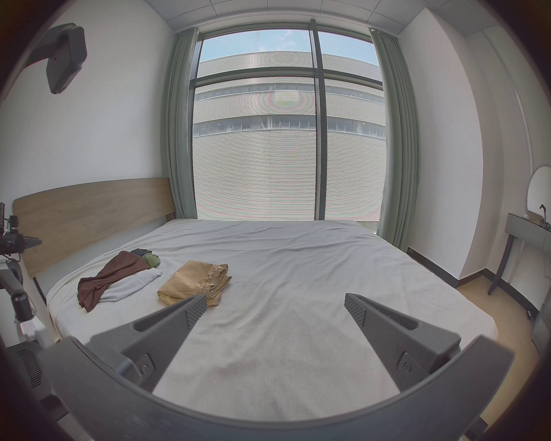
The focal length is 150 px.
[request] What's the length of the vector from pixel 382,247 to pixel 326,106, in centimeters?
[reply] 142
[request] What's the length of the vector from pixel 184,199 to pixel 301,252, in centimeters?
[reply] 135
[request] What's the length of the vector from pixel 373,221 to pixel 181,104, in centimeters?
[reply] 243
[request] How far does the camera sit from pixel 301,252, in centimeters?
[reply] 81
